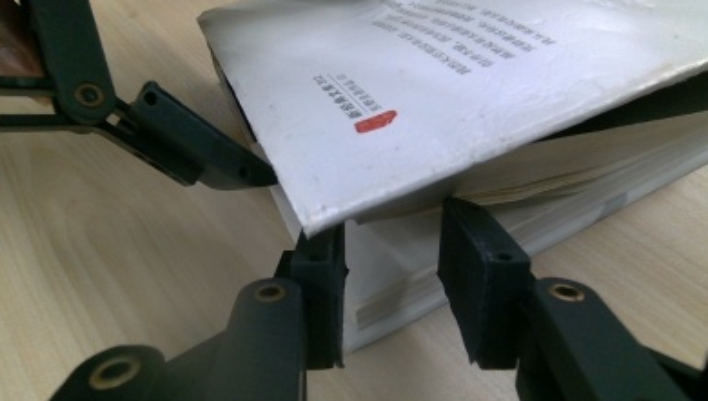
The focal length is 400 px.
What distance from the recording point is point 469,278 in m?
0.078

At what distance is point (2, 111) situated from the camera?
0.192 m

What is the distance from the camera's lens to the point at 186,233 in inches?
6.20

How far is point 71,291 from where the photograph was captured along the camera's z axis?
0.478ft

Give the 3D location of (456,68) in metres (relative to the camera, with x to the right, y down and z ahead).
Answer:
(0.023, -0.030, 0.089)

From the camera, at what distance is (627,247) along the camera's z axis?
15.2 cm

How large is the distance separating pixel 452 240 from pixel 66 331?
139 mm

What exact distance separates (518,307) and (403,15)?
93 millimetres

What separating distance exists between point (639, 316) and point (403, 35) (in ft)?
0.420

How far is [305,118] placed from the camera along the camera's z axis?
83 mm

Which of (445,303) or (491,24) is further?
(445,303)

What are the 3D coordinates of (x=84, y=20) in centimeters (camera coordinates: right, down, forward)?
(-6.8, -4.5, 10.0)

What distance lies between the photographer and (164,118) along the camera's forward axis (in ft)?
0.343

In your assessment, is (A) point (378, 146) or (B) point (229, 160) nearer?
(A) point (378, 146)

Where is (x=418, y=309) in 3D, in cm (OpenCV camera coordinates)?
(2.2, 3.7, 13.3)

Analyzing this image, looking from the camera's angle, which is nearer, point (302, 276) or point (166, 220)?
point (302, 276)

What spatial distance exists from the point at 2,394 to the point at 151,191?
83 mm

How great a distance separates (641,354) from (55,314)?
0.172 meters

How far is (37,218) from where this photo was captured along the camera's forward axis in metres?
0.161

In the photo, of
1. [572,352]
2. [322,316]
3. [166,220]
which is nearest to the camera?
[572,352]

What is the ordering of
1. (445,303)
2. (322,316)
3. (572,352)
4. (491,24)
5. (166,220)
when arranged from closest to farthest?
(572,352) → (322,316) → (491,24) → (445,303) → (166,220)

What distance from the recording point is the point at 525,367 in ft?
0.228

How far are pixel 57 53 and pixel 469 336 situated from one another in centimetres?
11.7
